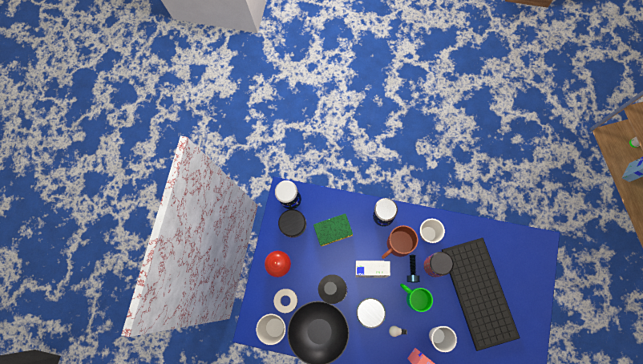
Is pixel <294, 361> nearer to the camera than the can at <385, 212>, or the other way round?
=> can at <385, 212>
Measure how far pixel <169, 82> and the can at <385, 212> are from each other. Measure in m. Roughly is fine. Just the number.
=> 1.6
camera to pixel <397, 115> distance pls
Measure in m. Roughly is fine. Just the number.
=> 2.3
